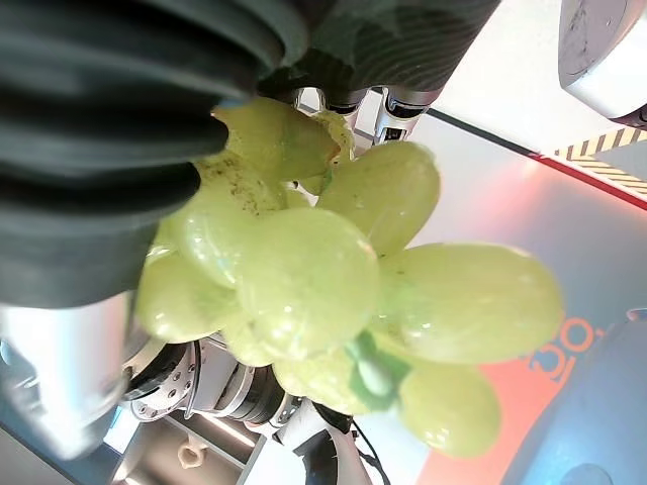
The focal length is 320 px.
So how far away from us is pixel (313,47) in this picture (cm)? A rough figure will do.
~7 cm

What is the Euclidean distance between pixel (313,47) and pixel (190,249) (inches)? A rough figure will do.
~2 in

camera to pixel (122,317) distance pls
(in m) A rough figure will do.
~0.08 m

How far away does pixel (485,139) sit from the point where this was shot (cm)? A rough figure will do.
~136 cm

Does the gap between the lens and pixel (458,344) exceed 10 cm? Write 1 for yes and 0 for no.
0

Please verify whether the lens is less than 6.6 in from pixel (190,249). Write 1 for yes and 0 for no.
1

